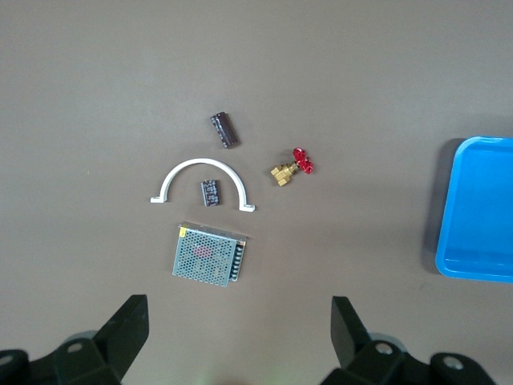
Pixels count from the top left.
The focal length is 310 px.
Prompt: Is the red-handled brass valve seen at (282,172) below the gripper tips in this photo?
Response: no

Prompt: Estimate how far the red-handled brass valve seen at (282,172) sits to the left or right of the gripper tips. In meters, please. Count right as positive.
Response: 0.052

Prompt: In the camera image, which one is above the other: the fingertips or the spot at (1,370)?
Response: the fingertips

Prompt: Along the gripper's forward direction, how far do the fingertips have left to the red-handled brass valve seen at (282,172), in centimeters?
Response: 41.4

